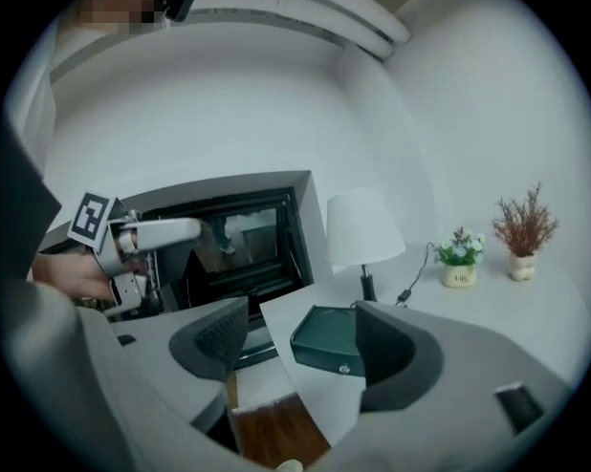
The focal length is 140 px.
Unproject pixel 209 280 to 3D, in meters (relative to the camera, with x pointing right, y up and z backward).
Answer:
(-0.861, -0.453, -1.302)

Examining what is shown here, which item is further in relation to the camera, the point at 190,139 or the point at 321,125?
the point at 321,125

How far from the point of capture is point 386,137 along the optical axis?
2.510 feet

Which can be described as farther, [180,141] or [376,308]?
[180,141]

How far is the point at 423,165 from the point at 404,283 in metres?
0.71

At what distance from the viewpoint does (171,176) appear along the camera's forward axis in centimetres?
49.2

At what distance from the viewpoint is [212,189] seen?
26.95 inches

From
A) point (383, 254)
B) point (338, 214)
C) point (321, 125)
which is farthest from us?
point (321, 125)

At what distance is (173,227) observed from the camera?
0.406ft

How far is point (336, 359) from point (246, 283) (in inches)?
52.25

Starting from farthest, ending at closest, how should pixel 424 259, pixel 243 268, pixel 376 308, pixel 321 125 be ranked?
pixel 243 268
pixel 321 125
pixel 424 259
pixel 376 308

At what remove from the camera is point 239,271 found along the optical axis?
4.690ft

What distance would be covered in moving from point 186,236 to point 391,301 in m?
0.54

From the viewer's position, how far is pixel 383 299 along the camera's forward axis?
0.42 metres

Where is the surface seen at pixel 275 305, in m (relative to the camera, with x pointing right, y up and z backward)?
(-0.083, -0.293, -0.574)

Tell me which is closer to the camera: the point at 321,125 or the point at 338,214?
the point at 338,214

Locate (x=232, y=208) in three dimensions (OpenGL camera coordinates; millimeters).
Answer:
(-396, 170, -856)

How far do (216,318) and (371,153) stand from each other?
1247mm

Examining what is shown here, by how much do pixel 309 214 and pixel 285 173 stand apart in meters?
0.28

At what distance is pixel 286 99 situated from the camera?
697mm

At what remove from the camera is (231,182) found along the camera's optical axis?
0.68m

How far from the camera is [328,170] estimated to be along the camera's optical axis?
776 millimetres

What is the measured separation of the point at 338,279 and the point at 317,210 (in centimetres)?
38.2
